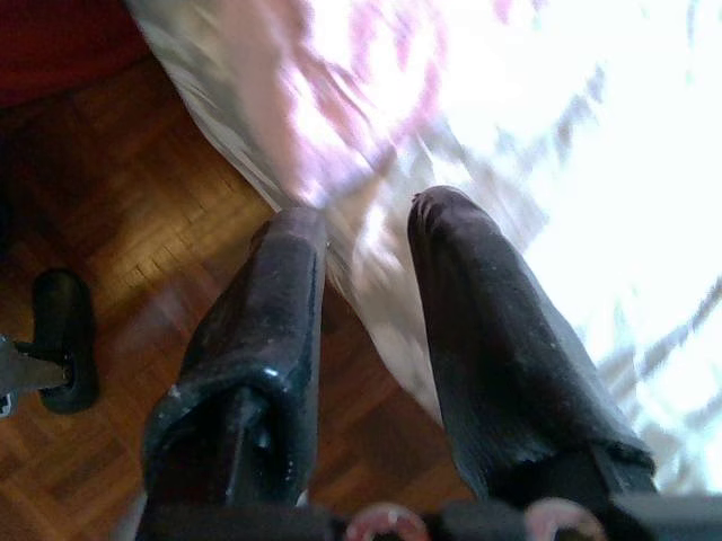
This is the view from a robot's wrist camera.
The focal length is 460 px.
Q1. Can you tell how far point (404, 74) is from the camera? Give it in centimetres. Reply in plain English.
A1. Point (404, 74) has a depth from the camera of 21.1 cm.

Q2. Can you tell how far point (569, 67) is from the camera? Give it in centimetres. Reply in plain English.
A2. The camera sees point (569, 67) at a depth of 23.5 cm.

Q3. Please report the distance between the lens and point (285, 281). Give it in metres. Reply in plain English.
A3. The distance from the camera to point (285, 281) is 0.065 m.

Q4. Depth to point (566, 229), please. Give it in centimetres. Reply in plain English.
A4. The z-distance from the camera to point (566, 229) is 24.1 cm.

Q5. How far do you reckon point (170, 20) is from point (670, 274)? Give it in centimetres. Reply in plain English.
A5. Point (170, 20) and point (670, 274) sit about 32.4 cm from each other.

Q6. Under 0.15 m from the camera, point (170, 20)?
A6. Nope

